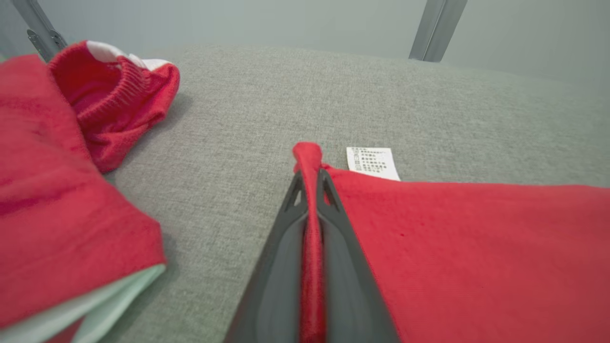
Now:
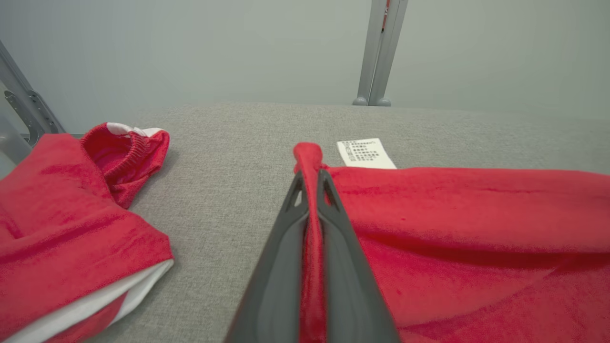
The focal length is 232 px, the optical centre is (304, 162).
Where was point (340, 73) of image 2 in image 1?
[393, 25]
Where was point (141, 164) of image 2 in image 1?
[138, 108]
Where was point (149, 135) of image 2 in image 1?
[151, 68]
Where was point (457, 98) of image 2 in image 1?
[533, 71]
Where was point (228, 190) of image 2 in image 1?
[256, 157]
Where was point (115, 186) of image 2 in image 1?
[97, 135]
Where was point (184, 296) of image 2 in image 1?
[179, 324]
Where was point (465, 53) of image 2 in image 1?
[556, 13]
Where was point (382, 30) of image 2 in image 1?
out of view
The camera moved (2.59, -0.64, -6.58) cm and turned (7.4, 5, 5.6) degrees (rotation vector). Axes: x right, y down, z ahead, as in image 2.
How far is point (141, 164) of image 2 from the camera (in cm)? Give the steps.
In image 1: (138, 108)
Lens distortion: small
Without the rotation = (138, 108) rotated by (-7.4, -5, -5.6) degrees = (105, 154)
Parallax in x = 105 − 141 = -36 px
Pixels from centre = 105 − 304 = -199 px
Depth = (focal length × move right − pixels from centre × move ahead) / parallax = (232 × 2.59 − (-199) × (-6.58)) / (-36) = (600.88 − 1309.42) / (-36) = -708.54 / (-36) = 19.7 cm
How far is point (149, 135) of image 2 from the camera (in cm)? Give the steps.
In image 1: (151, 68)
Lens distortion: small
Without the rotation = (151, 68) rotated by (-7.4, -5, -5.6) degrees = (120, 113)
Parallax in x = 120 − 149 = -29 px
Pixels from centre = 120 − 304 = -184 px
Depth = (focal length × move right − pixels from centre × move ahead) / parallax = (232 × 2.59 − (-184) × (-6.58)) / (-29) = (600.88 − 1210.72) / (-29) = -609.84 / (-29) = 21.0 cm
